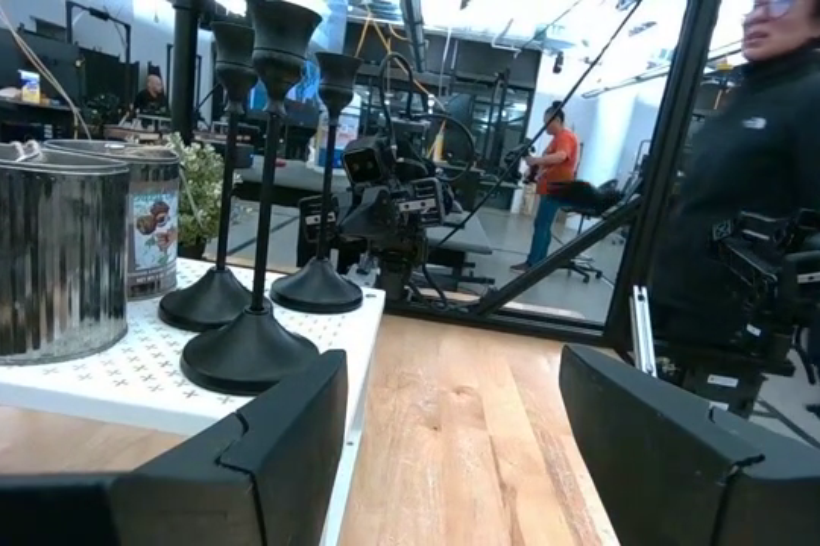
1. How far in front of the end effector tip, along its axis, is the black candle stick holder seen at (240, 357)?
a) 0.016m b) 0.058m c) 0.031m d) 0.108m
d)
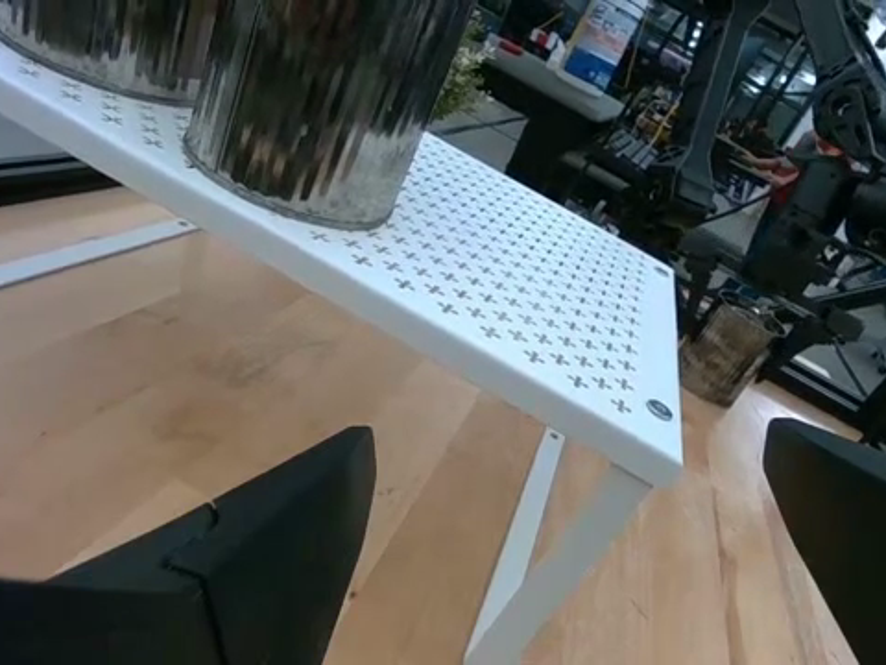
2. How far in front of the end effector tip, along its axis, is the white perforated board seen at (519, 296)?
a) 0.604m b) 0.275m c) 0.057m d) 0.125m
d)
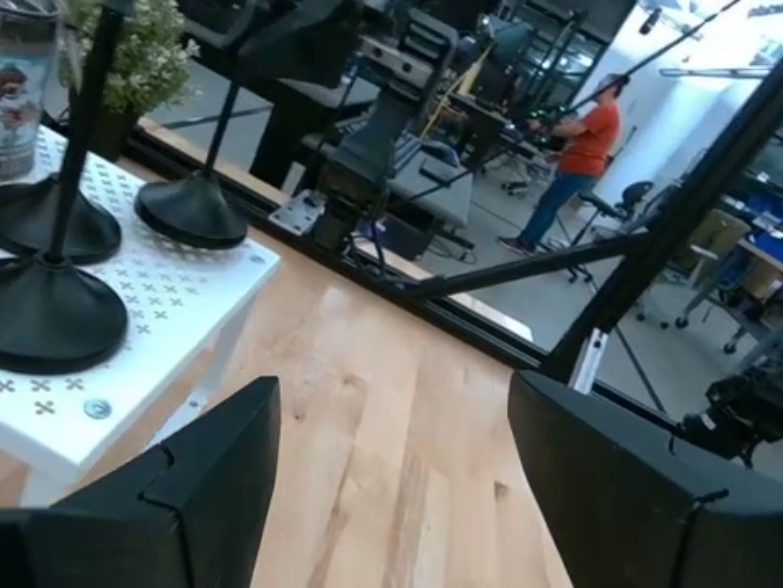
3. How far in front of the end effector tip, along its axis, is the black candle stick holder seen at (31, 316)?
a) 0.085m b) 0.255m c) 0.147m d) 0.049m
a)
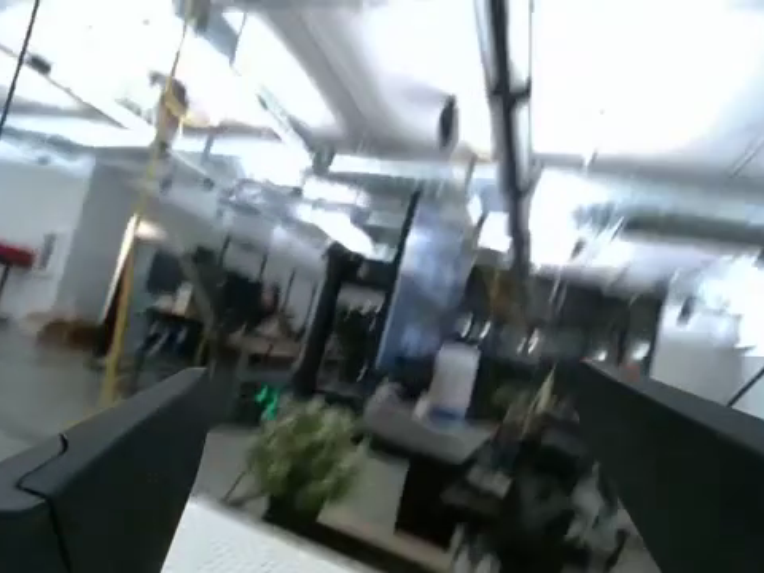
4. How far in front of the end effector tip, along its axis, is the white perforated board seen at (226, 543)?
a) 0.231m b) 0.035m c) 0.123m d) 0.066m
a)
